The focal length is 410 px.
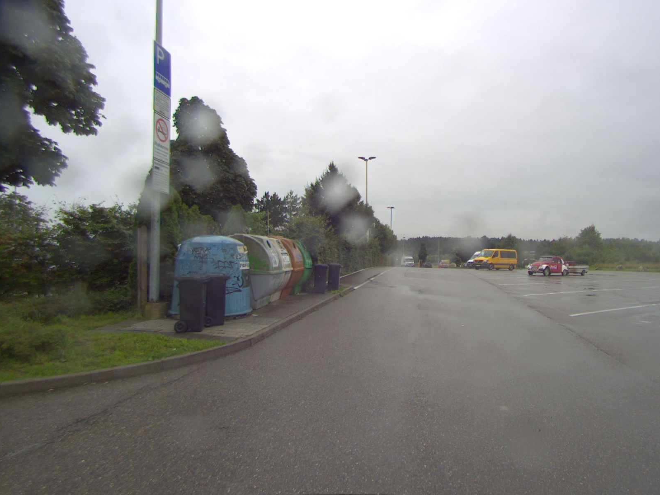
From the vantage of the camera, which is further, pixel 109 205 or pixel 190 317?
pixel 109 205

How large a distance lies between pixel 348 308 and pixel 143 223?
4.95 m

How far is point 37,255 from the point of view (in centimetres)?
1047

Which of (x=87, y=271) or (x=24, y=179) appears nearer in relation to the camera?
(x=24, y=179)

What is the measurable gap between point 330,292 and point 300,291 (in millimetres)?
952

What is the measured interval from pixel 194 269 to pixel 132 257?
1937 millimetres

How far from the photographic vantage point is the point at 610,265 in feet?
184

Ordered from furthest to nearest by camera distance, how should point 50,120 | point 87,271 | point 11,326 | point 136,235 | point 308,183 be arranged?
point 308,183, point 87,271, point 136,235, point 50,120, point 11,326

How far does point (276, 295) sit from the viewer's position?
11.5m

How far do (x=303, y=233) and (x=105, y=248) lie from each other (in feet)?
18.3

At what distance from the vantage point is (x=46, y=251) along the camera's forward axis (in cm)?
980

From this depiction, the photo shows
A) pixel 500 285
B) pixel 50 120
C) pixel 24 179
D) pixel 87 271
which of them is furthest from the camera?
pixel 500 285

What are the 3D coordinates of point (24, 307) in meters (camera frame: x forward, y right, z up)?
(7.44, -5.41, -1.01)

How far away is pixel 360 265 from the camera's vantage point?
31.2m

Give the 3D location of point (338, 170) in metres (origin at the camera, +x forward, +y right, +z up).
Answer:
(24.64, 0.55, 4.47)

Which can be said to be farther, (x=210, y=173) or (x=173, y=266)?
(x=210, y=173)

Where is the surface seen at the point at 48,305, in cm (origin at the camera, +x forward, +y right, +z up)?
(810, -544, -107)

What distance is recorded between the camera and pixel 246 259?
934cm

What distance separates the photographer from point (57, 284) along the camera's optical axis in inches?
409

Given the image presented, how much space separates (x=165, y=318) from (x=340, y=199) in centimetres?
1683

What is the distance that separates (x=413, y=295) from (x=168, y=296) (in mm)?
7385

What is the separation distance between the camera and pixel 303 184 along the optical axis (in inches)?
967

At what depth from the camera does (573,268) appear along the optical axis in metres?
33.4
